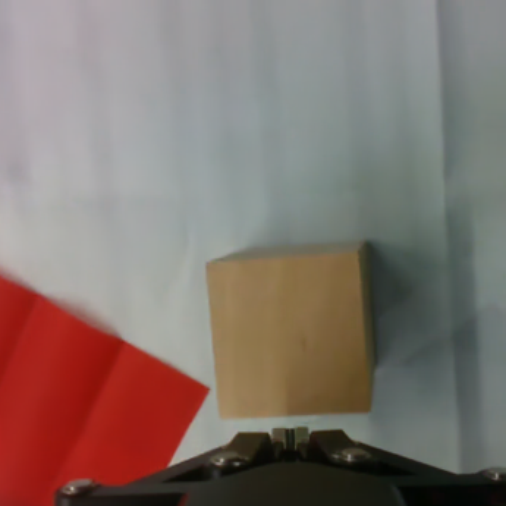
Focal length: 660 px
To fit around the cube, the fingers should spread 0.06 m.
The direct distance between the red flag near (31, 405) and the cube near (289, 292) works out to 0.16 m.
